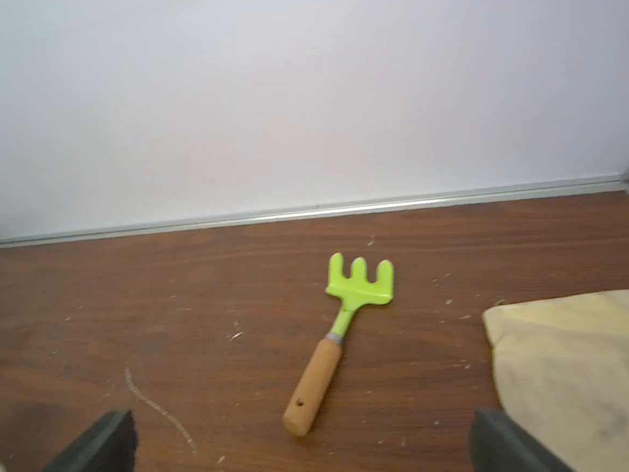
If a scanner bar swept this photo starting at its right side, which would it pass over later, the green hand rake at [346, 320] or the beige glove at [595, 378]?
The green hand rake.
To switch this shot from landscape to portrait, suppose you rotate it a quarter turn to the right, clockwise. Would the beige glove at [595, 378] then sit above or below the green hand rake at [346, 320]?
Below.
